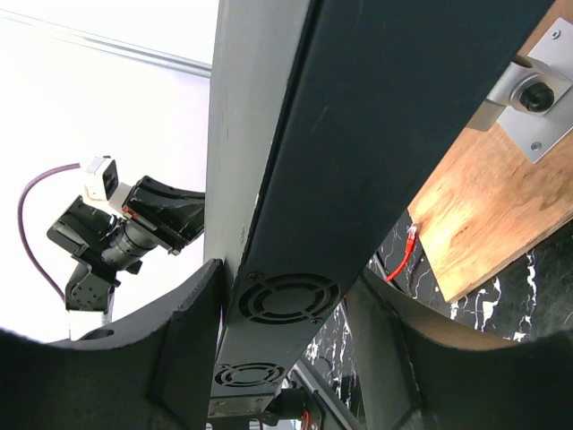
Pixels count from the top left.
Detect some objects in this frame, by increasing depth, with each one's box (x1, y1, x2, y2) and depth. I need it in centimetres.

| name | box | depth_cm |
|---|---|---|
| metal bracket | [209, 394, 274, 419] | 22.4 |
| metal bracket | [498, 18, 573, 163] | 33.4 |
| wooden board | [409, 0, 573, 301] | 38.1 |
| red ethernet cable | [385, 224, 417, 282] | 50.9 |

